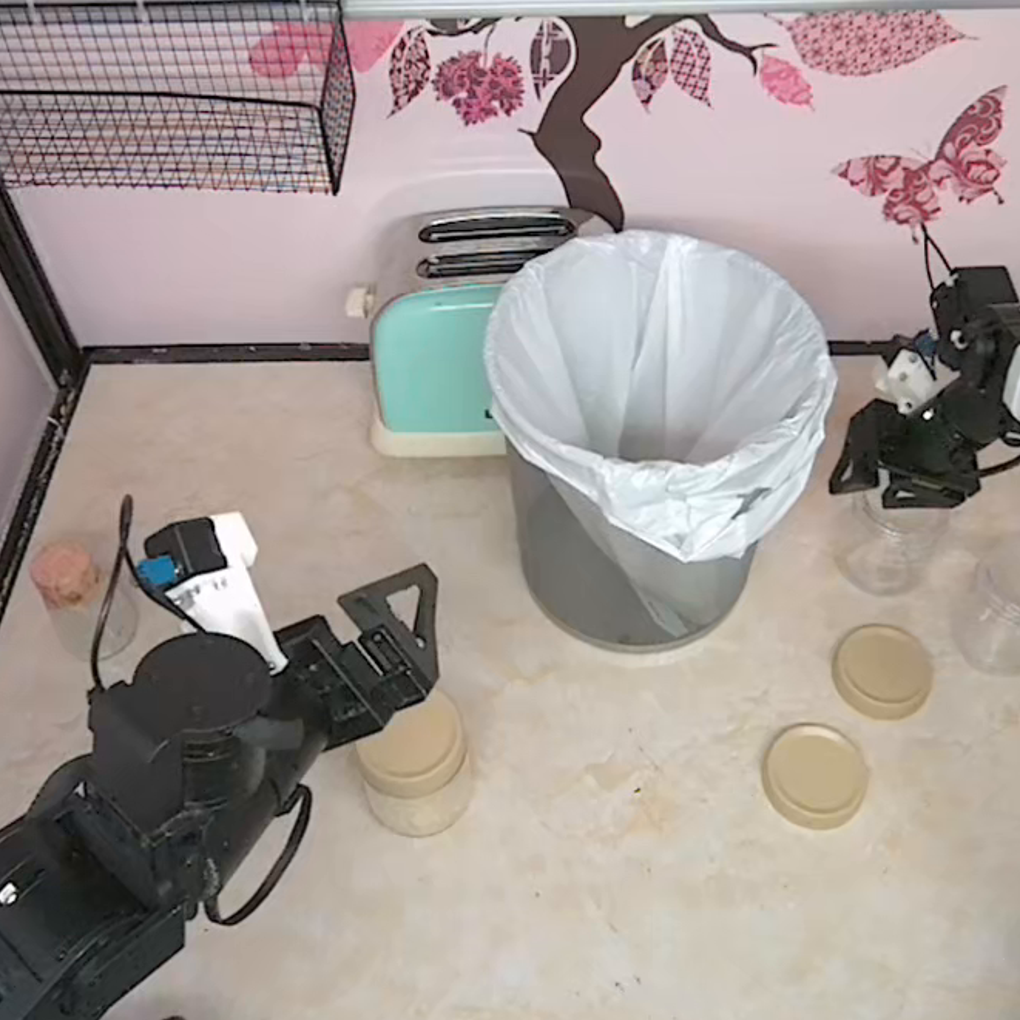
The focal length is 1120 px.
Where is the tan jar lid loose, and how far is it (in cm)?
(881, 670), 98.3 cm
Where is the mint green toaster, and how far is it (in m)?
(428, 301), 1.022 m
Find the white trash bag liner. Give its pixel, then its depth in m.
(687, 388), 0.989 m
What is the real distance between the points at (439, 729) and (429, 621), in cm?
24.3
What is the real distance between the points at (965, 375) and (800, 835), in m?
0.39
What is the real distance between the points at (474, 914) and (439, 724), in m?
0.15
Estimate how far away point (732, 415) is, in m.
0.94
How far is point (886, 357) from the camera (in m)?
0.98
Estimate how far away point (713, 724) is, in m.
0.96
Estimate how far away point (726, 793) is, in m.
0.92
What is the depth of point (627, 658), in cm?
100.1
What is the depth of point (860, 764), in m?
0.92
